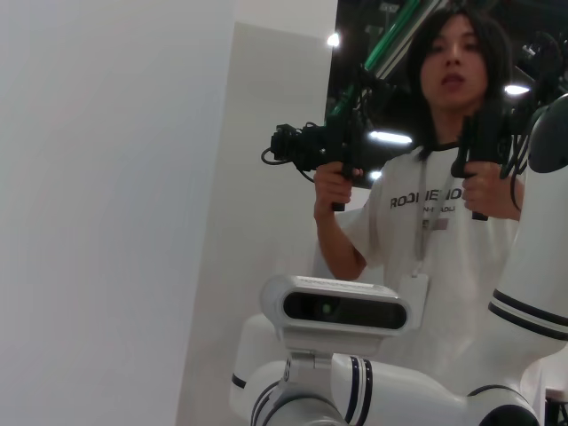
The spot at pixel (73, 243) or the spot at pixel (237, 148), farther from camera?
the spot at pixel (237, 148)

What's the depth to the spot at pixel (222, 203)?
around 1.49 m

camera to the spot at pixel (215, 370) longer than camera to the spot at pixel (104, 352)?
yep

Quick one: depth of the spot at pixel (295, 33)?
around 1.65 m

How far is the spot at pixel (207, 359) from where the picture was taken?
around 1.44 m

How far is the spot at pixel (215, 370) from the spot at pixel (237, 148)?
around 0.61 m

